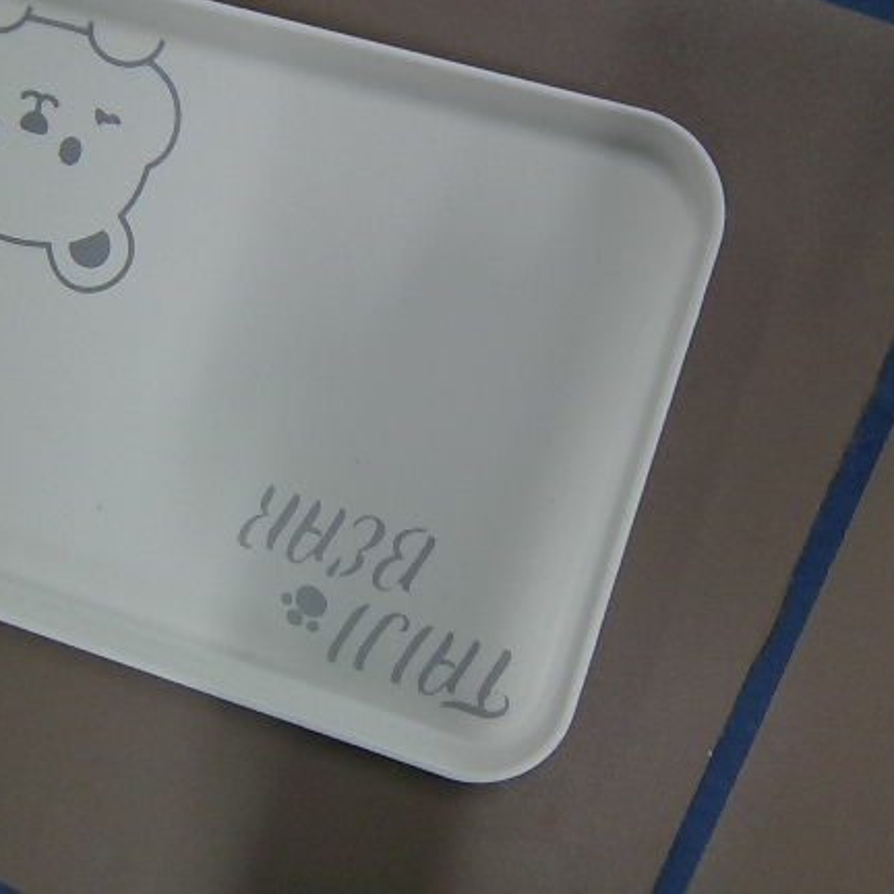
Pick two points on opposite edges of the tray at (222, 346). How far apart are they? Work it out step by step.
Real size ≈ 22.3 cm
Edge pixels: (113, 659), (309, 28)
Size in the image = sqrt((309 - 113)^2 + (659 - 28)^2) = 661 px
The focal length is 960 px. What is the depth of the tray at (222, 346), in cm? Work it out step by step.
Distance from the camera = focal length * real size / size in the image = 960 * 22.3 / 661 = 32.4 cm
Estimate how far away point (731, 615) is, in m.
0.308
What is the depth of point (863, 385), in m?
0.299
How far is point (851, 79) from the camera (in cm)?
29.6
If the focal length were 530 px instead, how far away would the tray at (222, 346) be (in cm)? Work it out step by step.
Distance from the camera = focal length * real size / size in the image = 530 * 22.3 / 661 = 17.9 cm
